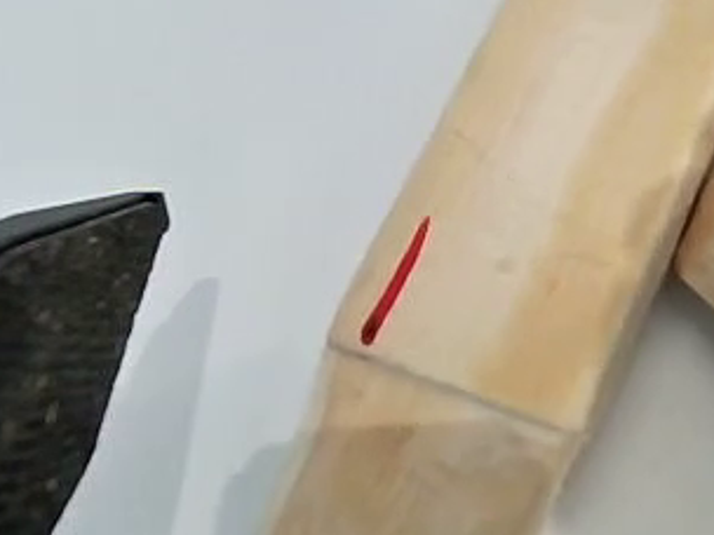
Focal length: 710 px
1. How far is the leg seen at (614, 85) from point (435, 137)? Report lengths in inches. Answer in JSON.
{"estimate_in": 1.0}
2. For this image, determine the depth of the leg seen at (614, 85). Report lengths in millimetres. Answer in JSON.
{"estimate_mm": 93}
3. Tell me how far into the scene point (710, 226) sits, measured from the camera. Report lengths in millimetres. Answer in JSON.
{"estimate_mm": 93}
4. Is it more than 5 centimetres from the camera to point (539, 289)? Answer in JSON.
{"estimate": true}
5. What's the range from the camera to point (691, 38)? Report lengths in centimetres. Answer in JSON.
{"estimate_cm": 9.2}
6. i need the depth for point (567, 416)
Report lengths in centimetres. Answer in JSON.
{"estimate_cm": 8.5}
